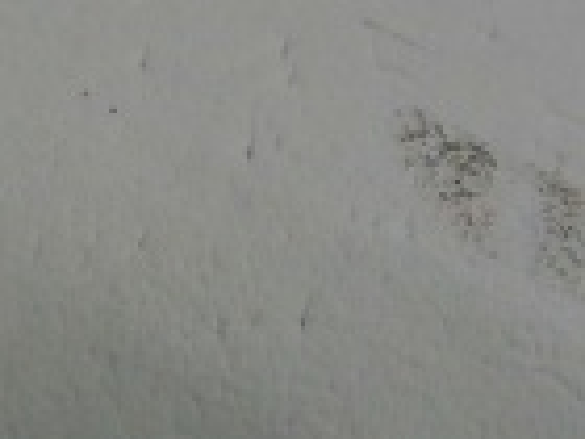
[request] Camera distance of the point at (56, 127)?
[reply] approx. 160 mm
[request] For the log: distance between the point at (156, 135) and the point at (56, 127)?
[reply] approx. 18 mm
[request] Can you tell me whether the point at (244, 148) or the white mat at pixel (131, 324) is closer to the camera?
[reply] the white mat at pixel (131, 324)
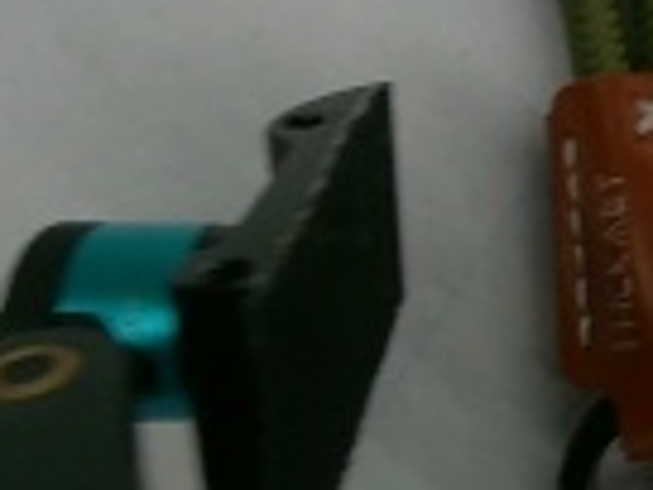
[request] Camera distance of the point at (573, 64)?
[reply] approx. 114 mm
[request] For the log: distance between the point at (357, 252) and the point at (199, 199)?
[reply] approx. 43 mm
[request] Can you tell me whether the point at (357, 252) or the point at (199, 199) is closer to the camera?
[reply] the point at (357, 252)
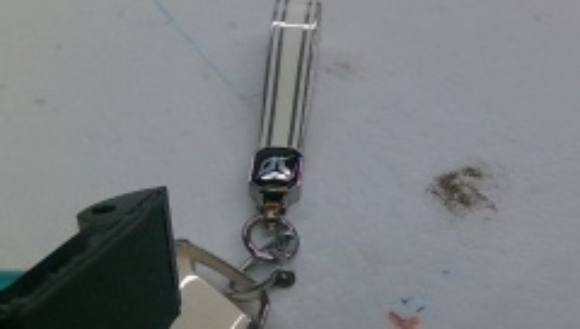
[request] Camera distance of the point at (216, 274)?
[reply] approx. 154 mm
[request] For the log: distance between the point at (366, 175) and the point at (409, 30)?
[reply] approx. 88 mm
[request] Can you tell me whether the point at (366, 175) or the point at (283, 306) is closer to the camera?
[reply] the point at (283, 306)
